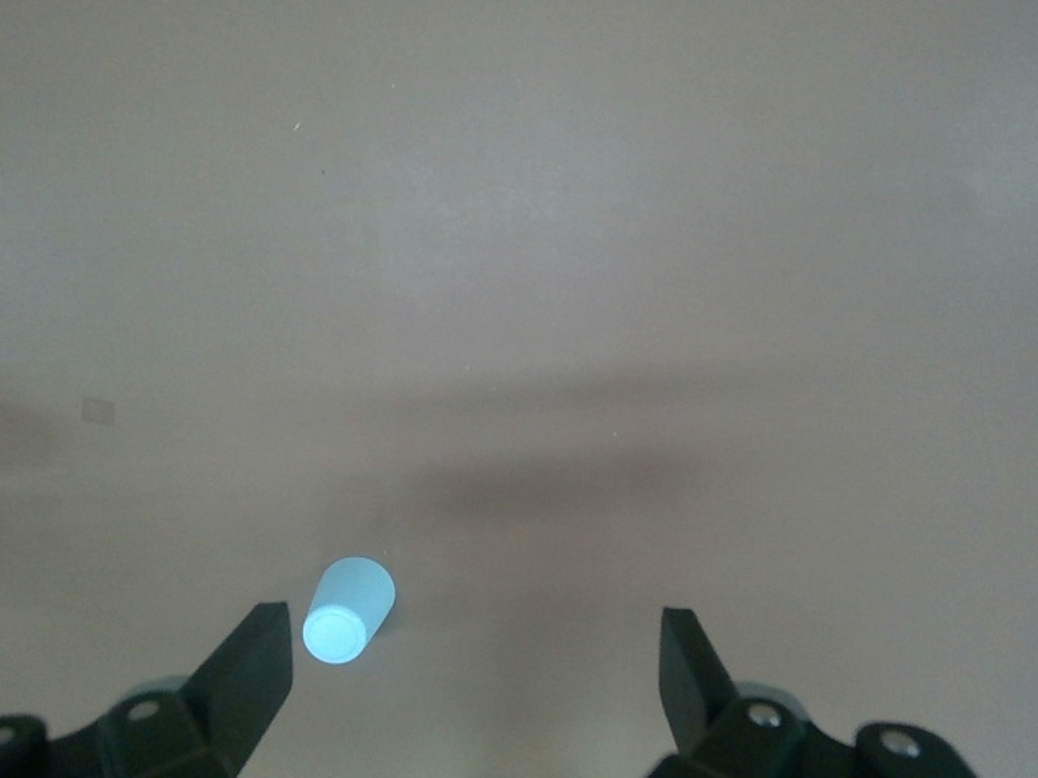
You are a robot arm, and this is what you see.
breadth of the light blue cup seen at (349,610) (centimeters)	6.3
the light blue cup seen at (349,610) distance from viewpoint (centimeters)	54.5
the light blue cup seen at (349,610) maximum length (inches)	4.0
